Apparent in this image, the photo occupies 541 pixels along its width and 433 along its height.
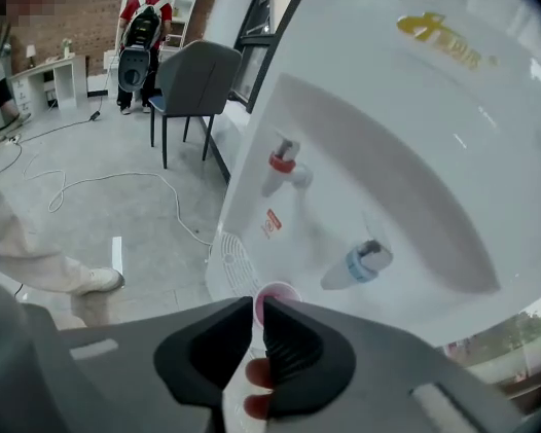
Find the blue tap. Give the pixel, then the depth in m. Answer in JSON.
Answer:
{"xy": [366, 258], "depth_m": 0.084}

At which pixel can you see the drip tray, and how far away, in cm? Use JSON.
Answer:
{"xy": [230, 258], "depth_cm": 29.7}

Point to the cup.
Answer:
(276, 293)

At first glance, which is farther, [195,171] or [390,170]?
[195,171]

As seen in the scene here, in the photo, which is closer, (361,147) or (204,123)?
(361,147)

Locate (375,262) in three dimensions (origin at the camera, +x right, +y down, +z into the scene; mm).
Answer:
(64, 27, 83)

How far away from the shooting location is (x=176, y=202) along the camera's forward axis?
0.825m

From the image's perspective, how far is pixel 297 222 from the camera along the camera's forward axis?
0.628 ft

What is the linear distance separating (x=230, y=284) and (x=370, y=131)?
0.967ft

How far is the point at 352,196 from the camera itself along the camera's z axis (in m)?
0.132

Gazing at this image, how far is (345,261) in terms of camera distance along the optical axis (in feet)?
0.328

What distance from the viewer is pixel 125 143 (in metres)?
0.916

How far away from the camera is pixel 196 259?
684mm

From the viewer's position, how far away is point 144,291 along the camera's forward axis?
0.497 m

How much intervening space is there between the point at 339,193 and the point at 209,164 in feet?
3.983

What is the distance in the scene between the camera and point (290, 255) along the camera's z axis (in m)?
0.210

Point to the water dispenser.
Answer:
(411, 111)

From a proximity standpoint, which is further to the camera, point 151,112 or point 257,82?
point 257,82

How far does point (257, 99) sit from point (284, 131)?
0.054 metres

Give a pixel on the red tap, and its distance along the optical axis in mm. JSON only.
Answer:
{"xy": [284, 168], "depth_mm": 133}

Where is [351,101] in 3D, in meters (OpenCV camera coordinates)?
(0.054, -0.076, 0.084)

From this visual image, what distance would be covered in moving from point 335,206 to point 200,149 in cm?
138.6
